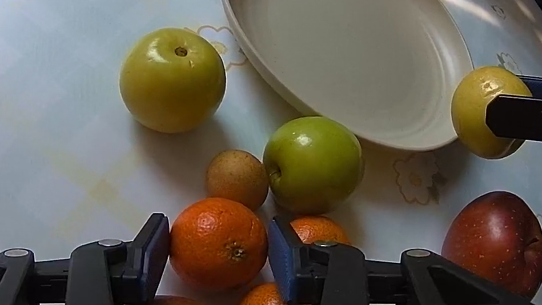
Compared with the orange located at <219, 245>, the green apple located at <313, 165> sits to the right in the photo.
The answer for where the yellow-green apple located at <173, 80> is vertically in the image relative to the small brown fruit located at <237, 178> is up.
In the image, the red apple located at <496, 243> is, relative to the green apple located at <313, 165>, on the right.
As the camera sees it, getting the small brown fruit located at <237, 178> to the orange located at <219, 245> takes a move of 0.8 cm left, 1.9 cm down and 3.6 cm back.
